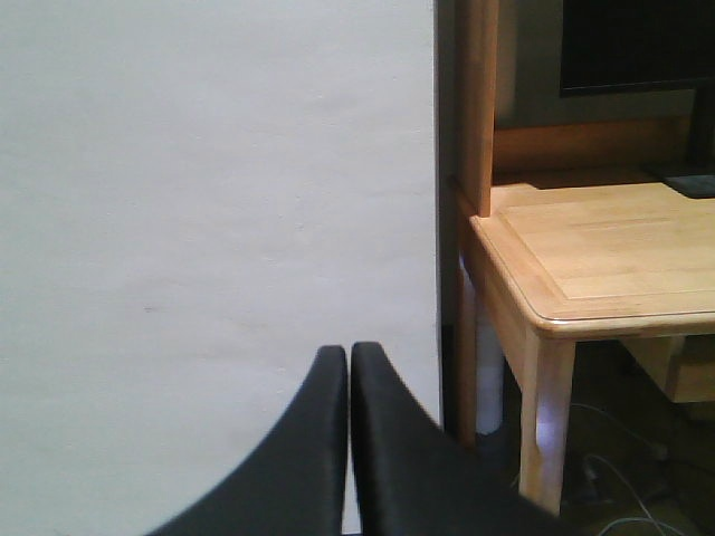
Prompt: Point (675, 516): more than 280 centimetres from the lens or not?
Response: no

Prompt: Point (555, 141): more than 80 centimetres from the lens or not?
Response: yes

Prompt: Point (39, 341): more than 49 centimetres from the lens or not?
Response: yes

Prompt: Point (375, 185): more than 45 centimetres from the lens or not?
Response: yes

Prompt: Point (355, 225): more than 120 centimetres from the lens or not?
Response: no

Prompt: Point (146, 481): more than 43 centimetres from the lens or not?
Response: yes

